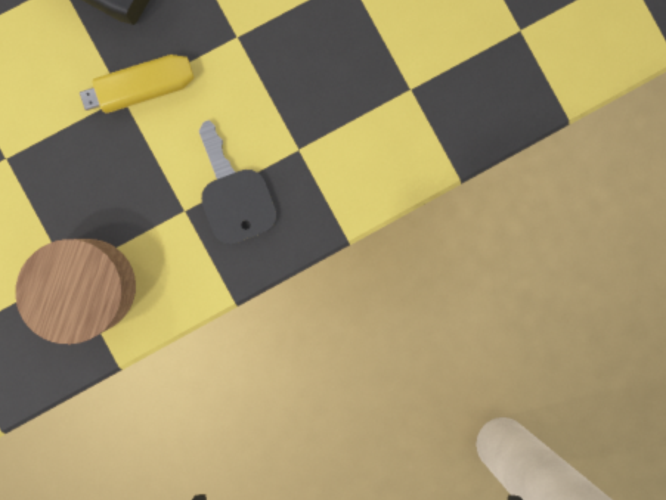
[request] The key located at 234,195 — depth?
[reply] 23.0 centimeters.
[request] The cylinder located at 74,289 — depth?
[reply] 20.9 centimeters.
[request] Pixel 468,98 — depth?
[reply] 23.9 centimeters.
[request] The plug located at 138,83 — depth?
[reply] 22.0 centimeters.
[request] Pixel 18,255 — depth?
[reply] 22.6 centimeters.
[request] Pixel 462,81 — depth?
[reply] 23.9 centimeters.
